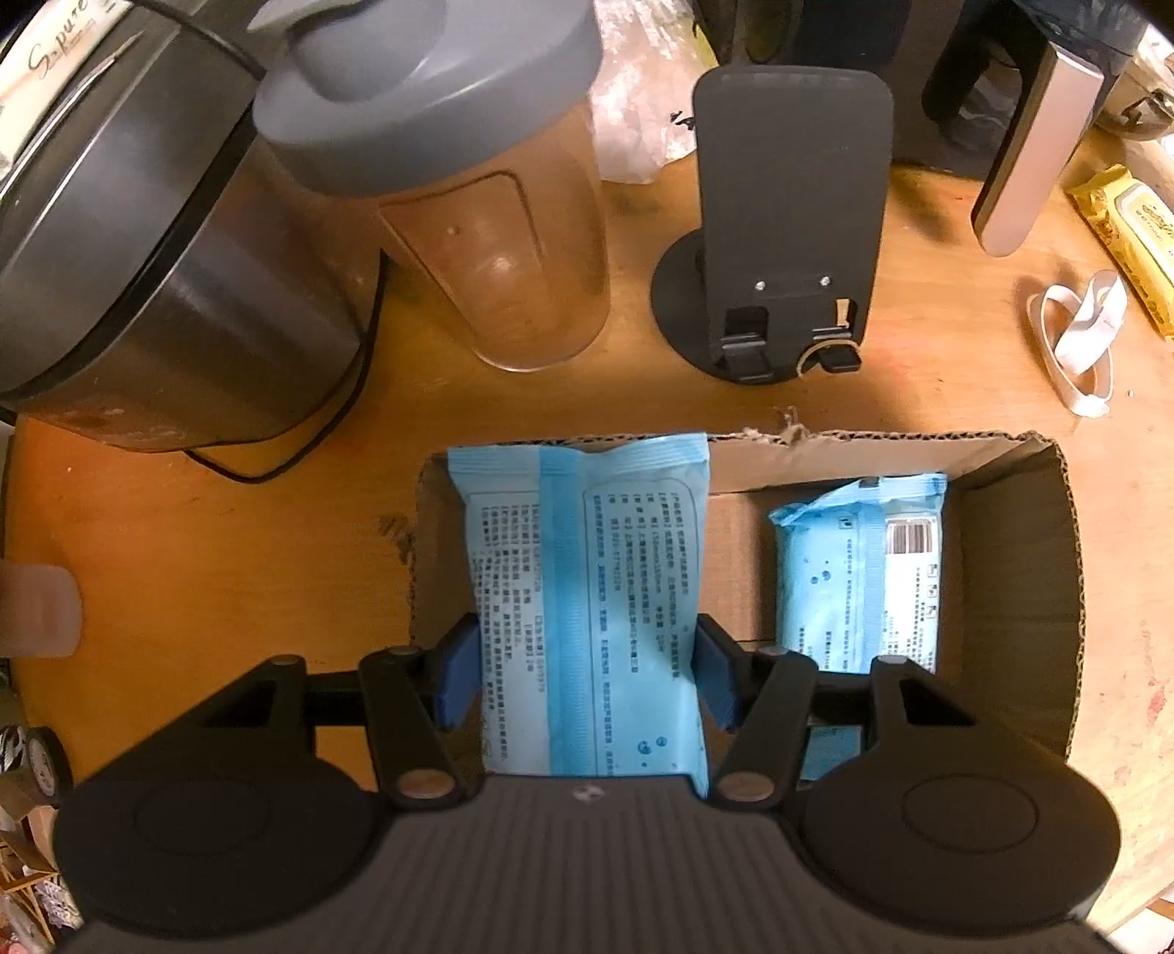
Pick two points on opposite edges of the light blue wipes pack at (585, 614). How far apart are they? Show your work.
Actual span ≈ 5.3 cm
Edges: (478, 614), (696, 614)
Apparent span = 696 − 478 = 218 px
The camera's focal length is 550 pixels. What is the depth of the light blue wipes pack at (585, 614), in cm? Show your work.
Distance from the camera = focal length × actual span ÷ apparent span = 550 × 5.3 ÷ 218 = 13.4 cm
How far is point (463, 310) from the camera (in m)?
0.184
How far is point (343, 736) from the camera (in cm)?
23.2
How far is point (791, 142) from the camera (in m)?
0.129
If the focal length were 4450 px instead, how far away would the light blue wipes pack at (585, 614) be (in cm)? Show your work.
Distance from the camera = focal length × actual span ÷ apparent span = 4450 × 5.3 ÷ 218 = 108.2 cm
